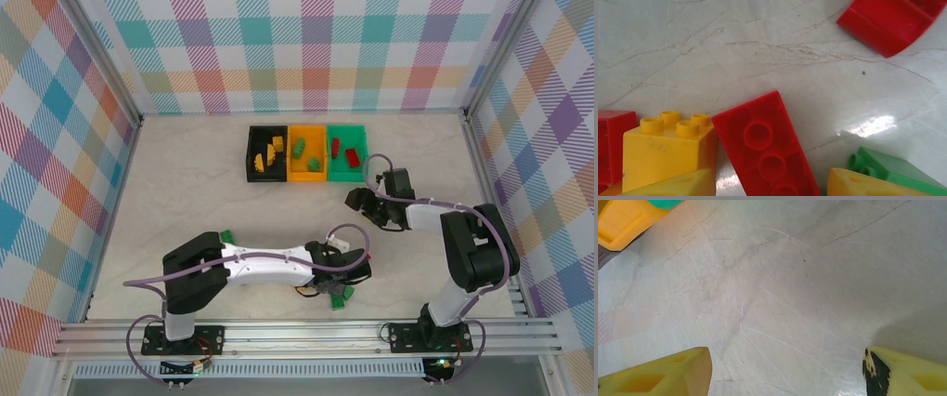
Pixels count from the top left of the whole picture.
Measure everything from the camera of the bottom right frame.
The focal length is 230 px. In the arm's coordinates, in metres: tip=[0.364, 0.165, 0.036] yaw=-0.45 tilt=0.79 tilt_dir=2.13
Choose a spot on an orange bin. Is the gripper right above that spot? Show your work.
Orange bin: at (621, 218)
Spot straight below the gripper: (819, 341)
Offset right in the image ≈ -0.145 m
Offset up in the image ≈ 0.070 m
Image right, in the arm's axes = (cos(yaw), sin(yaw)) = (cos(-0.45), sin(-0.45)) = (0.900, -0.435)
Image up, in the arm's axes = (-sin(yaw), cos(yaw)) = (0.435, 0.900)
Move = offset right × image right + offset up × image up = -0.145 × (0.900, -0.435) + 0.070 × (0.435, 0.900) = (-0.100, 0.126) m
New position = tip + move = (0.364, 0.165) + (-0.100, 0.126) = (0.264, 0.291) m
Length of the move = √((-0.100)² + 0.126²) = 0.161 m
Lined up (within 0.02 m)? 0.161 ≥ 0.02, so no
